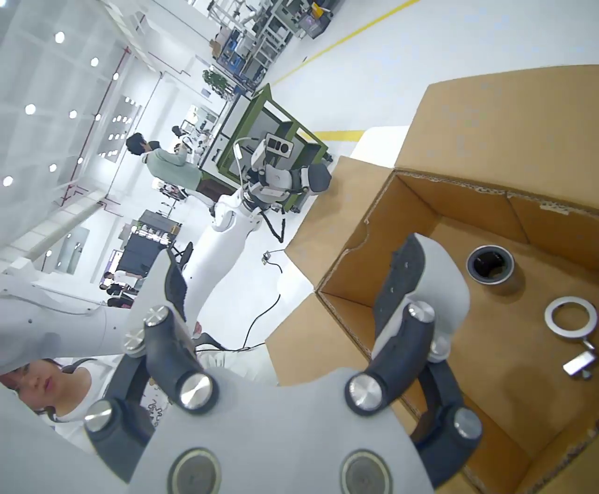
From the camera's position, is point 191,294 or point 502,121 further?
point 191,294

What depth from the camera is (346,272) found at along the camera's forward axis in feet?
1.231

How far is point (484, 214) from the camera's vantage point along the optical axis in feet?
0.901

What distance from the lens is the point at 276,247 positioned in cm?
208.0

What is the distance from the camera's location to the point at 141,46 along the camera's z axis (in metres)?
4.971

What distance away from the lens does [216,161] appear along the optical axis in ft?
6.001

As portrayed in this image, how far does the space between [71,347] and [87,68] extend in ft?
23.268

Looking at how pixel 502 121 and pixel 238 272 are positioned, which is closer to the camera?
pixel 502 121

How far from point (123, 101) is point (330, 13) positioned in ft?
17.004

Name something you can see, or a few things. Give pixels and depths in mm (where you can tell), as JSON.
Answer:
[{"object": "flat metal ring", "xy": [570, 317]}, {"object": "short metal cylinder", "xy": [491, 267], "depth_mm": 286}, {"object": "small metal clip", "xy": [580, 361]}]

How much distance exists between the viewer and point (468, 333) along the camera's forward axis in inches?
12.10

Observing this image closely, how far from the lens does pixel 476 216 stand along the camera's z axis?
293 millimetres

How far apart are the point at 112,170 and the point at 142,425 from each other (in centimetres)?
730.6

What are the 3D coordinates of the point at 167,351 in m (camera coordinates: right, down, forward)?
(-0.039, 0.035, 0.067)

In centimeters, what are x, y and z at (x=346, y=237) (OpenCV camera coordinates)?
(8.7, 0.0, 36.2)

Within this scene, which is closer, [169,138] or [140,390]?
[140,390]

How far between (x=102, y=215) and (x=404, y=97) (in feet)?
21.468

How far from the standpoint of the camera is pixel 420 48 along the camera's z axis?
1.541 meters
